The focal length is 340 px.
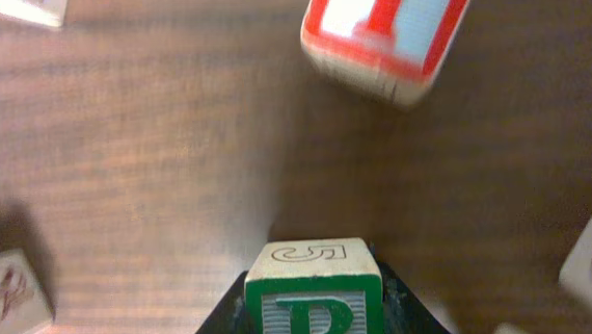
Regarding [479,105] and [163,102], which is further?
[163,102]

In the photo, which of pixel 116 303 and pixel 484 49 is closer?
pixel 484 49

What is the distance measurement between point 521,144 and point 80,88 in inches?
5.57

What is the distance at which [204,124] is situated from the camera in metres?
0.11

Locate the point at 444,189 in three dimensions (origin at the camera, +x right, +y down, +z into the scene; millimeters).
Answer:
(42, 7, 95)

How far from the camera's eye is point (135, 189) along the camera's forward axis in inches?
4.58

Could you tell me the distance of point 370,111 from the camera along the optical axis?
0.10 m

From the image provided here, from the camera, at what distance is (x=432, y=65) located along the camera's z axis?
6.6 centimetres

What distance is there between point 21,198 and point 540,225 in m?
0.17

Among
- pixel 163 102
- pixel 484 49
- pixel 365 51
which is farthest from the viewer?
pixel 163 102

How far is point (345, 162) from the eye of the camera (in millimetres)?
101

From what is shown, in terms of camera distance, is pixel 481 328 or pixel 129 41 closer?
pixel 481 328

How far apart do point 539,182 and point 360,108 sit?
0.05 meters

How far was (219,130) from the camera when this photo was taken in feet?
0.36

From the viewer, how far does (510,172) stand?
0.09 metres

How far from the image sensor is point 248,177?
0.11 m

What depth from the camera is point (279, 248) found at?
9.5 centimetres

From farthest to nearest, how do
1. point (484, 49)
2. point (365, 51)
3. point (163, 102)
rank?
point (163, 102)
point (484, 49)
point (365, 51)

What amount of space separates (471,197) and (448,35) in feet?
0.16

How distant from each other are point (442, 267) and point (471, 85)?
0.171 ft

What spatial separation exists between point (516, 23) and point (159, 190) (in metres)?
0.12

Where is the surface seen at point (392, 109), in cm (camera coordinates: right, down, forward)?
(2.8, -1.6, 9.7)

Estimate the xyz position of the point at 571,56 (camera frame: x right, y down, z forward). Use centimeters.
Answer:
(7.3, -2.9, 8.6)
